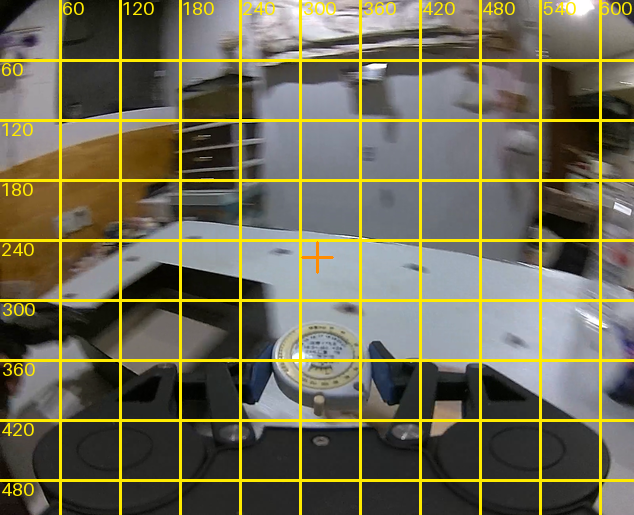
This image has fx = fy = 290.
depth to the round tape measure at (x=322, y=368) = 11.9 centimeters
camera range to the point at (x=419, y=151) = 97.6 centimeters
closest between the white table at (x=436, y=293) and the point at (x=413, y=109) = the white table at (x=436, y=293)
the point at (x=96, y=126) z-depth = 86.1 centimeters
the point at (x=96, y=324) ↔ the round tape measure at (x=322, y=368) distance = 33.6 centimeters
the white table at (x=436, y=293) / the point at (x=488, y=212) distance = 74.9 centimeters
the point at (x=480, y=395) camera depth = 6.8 centimeters
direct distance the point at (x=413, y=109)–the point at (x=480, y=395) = 109.0 centimeters
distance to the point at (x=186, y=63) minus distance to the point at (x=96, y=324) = 79.9 centimeters
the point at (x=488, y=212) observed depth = 96.7 centimeters
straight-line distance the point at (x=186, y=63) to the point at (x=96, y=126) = 56.4 centimeters
